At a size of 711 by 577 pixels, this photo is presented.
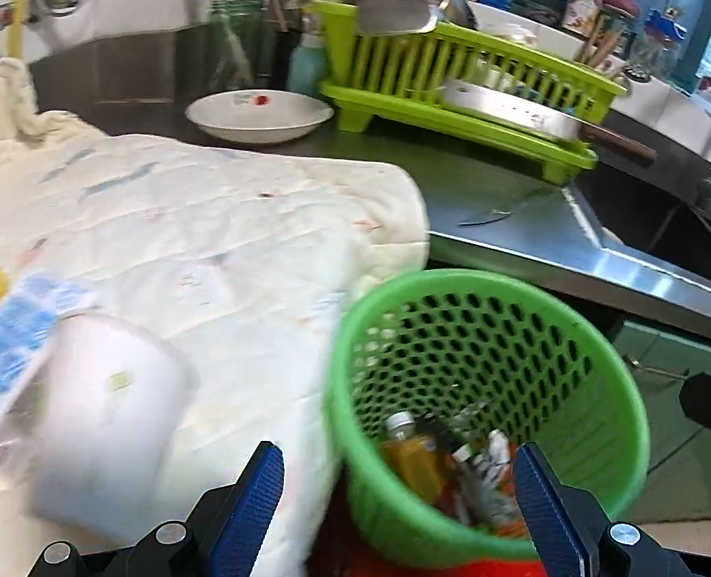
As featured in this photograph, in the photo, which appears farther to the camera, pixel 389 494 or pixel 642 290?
pixel 642 290

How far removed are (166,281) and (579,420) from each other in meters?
0.378

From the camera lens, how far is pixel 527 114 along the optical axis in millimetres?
471

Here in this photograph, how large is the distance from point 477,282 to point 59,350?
1.125ft

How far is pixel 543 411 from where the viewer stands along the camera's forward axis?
15.97 inches

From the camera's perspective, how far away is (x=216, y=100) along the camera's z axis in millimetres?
521

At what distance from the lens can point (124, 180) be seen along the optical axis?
36.1 cm

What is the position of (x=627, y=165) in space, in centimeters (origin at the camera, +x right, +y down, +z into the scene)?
(56.4, -28.1, 73.6)

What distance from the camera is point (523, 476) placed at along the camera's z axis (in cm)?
10.0

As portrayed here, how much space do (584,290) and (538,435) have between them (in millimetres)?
166

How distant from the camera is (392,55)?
1.523 ft

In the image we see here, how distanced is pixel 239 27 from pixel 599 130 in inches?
22.33

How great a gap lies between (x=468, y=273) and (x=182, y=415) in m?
0.283

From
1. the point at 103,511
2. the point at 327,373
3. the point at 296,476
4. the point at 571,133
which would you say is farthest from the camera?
the point at 571,133

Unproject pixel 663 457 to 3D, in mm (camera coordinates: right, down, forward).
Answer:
(574, 303, 589)

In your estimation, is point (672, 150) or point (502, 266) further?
point (672, 150)

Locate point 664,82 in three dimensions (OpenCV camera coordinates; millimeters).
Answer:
(642, -479, 652)

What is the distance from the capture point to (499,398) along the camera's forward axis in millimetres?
448

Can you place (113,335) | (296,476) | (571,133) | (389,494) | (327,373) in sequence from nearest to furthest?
1. (113,335)
2. (296,476)
3. (389,494)
4. (327,373)
5. (571,133)

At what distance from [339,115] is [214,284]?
0.367 meters

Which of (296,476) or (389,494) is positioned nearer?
(296,476)

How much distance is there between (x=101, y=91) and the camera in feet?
1.904

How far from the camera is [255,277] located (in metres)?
0.278
